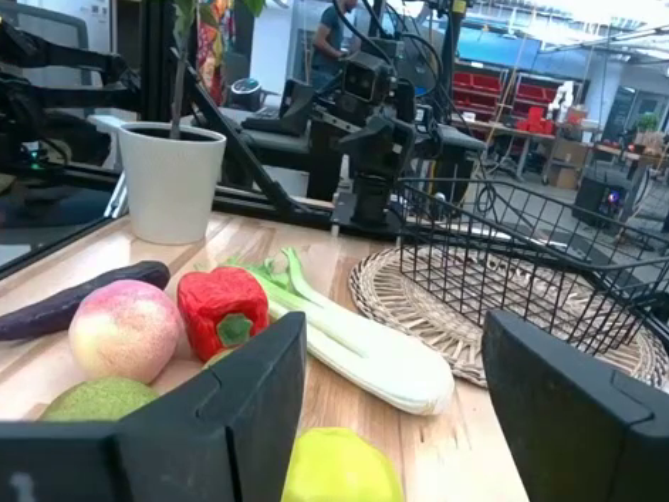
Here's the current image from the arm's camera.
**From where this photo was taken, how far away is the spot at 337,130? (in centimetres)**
about 60 centimetres

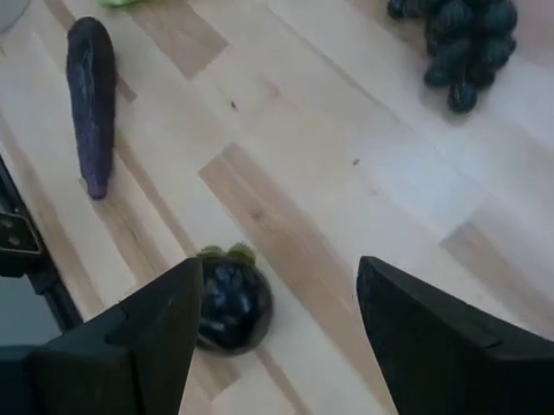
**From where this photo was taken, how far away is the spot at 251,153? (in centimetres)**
about 28 centimetres

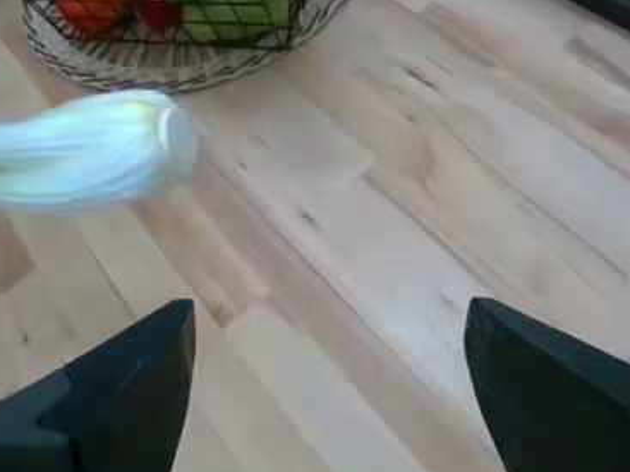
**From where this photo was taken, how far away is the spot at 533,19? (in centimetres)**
about 49 centimetres

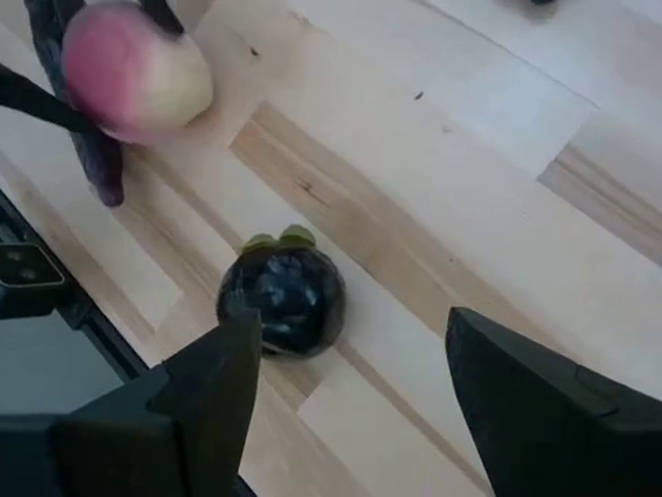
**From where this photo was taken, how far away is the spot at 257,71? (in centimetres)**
about 28 centimetres

